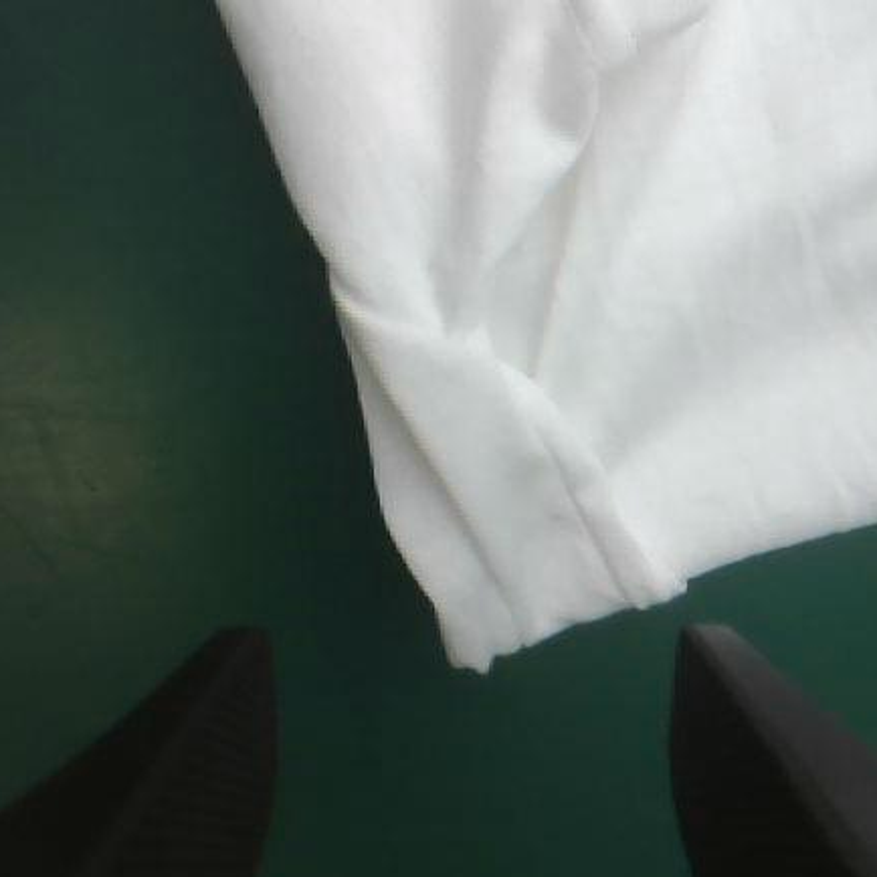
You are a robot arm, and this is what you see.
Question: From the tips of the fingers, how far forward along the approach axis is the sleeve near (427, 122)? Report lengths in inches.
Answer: 3.4

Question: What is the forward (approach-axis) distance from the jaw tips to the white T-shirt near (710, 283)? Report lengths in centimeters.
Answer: 9.6

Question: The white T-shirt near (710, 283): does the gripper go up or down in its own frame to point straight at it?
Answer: up

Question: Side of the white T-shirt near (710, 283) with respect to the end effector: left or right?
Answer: right

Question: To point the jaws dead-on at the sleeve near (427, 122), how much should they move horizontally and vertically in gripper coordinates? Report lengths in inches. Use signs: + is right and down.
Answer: (-0.3, -2.4)

